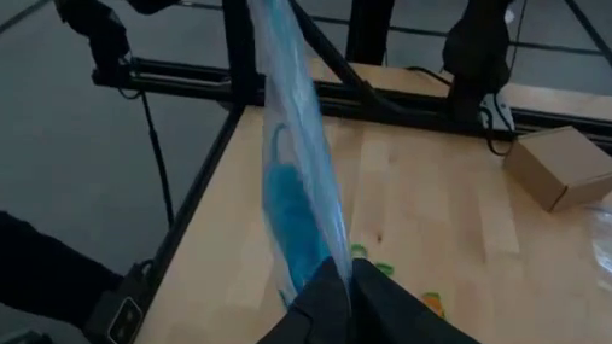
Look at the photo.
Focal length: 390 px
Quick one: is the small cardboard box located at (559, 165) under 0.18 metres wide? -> yes
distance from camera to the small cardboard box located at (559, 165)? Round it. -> It's roughly 53 centimetres from the lens.
